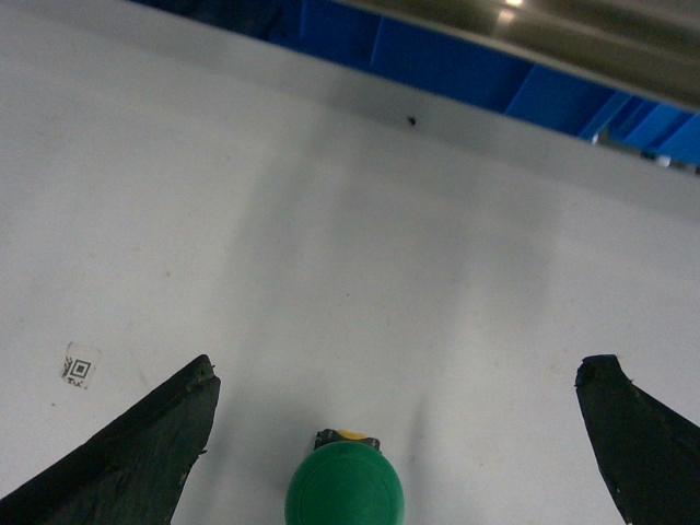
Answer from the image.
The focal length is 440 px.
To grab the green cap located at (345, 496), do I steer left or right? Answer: Left.
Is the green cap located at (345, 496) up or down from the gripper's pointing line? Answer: Down.
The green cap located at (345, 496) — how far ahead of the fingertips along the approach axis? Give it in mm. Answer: Around 8 mm.
